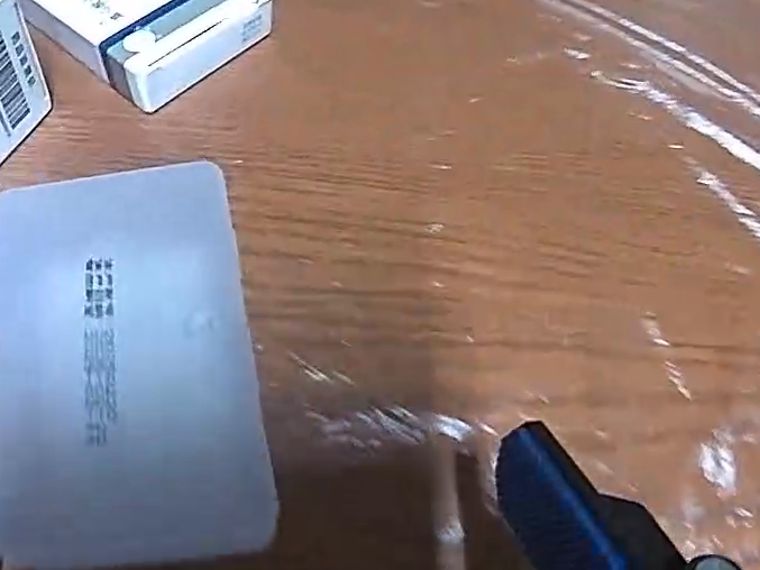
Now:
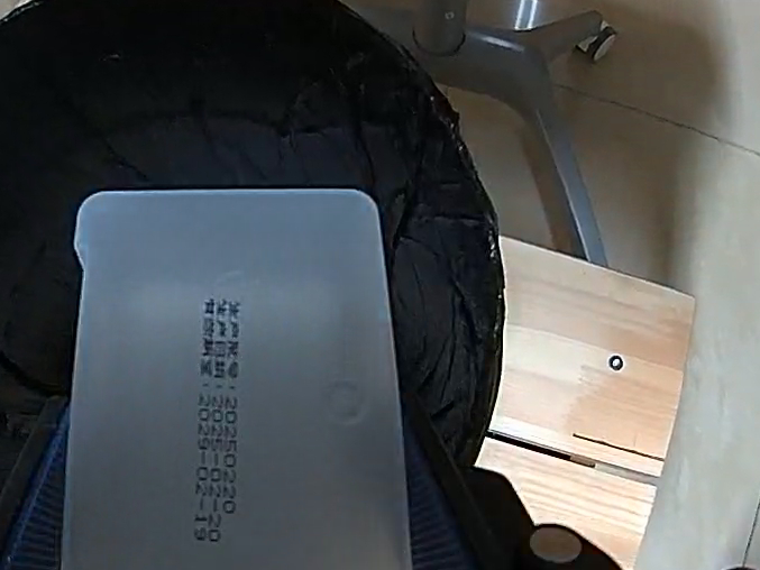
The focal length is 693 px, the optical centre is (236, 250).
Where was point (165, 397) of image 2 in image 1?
moved
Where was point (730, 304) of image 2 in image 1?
hidden
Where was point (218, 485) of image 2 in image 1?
moved
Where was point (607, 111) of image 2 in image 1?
hidden
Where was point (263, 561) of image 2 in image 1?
moved
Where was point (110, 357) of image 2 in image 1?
moved
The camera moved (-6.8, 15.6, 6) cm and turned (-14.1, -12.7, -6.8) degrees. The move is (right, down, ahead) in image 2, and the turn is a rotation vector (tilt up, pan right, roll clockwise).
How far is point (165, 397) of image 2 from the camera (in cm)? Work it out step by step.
Match in image 1: it moved, so can't triangulate
Estimated depth ≈ 10.3 cm
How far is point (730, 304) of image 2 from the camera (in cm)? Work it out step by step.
Match in image 1: hidden, so can't triangulate
Estimated depth ≈ 75.1 cm
